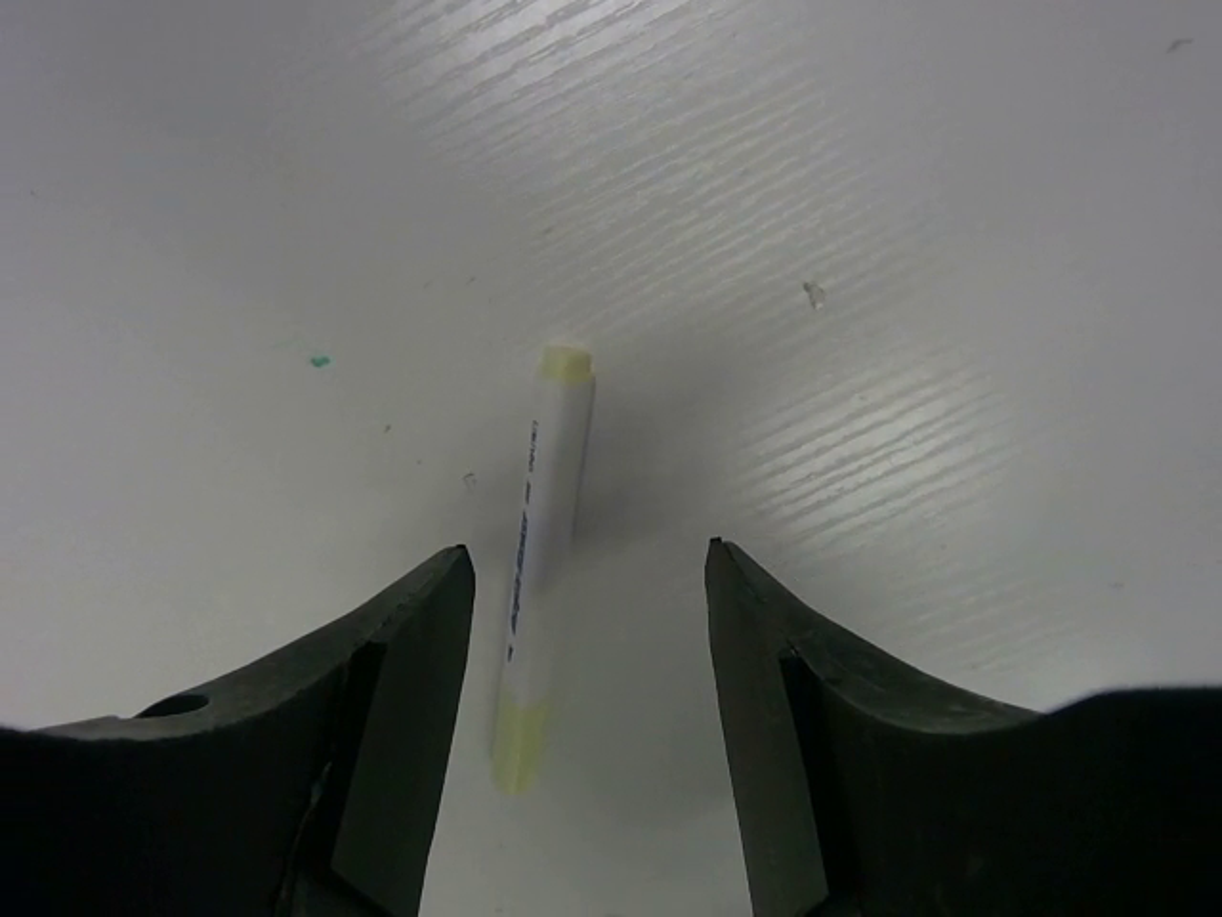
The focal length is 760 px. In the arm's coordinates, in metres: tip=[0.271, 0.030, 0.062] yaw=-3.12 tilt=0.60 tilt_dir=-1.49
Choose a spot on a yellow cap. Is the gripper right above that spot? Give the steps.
Yellow cap: pixel (566, 363)
Going straight down, the gripper lands at: (601, 496)
Offset right in the picture ≈ -0.008 m
Offset up in the picture ≈ 0.034 m
Picture right, in the arm's axes = (cos(yaw), sin(yaw)) = (cos(-3.12), sin(-3.12)) = (-1.000, -0.022)
Picture up, in the arm's axes = (-sin(yaw), cos(yaw)) = (0.022, -1.000)
Move = offset right × picture right + offset up × picture up = -0.008 × (-1.000, -0.022) + 0.034 × (0.022, -1.000) = (0.009, -0.034) m
New position = tip + move = (0.271, 0.030) + (0.009, -0.034) = (0.280, -0.004) m
Distance to move = √(0.009² + (-0.034)²) = 0.035 m
Lined up (within 0.02 m)? 0.035 ≥ 0.02, so no
